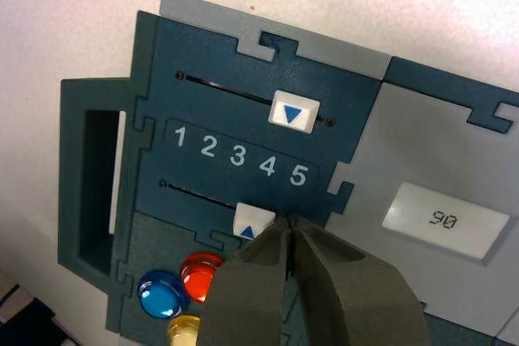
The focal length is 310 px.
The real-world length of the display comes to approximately 4.9 centimetres.
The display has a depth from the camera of 13.9 centimetres.
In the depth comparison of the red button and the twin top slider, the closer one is the twin top slider.
